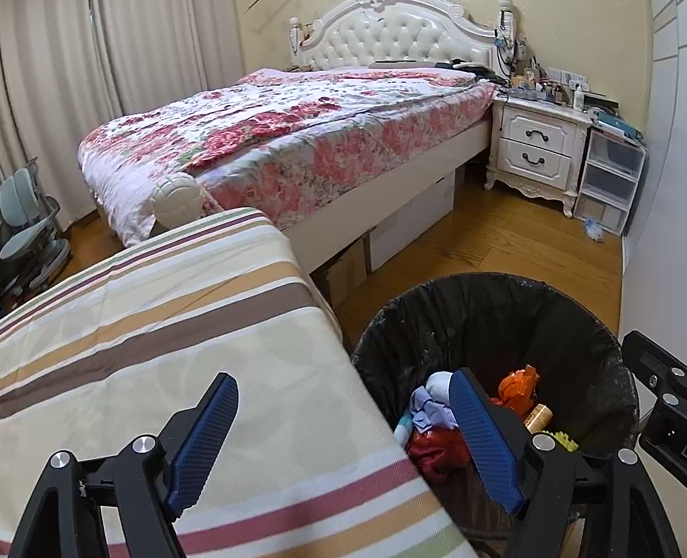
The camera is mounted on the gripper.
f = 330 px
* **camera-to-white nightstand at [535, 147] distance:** 1355 mm
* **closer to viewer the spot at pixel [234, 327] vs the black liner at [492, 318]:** the spot at pixel [234, 327]
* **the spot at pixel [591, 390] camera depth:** 242 mm
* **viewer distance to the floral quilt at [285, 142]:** 655 mm
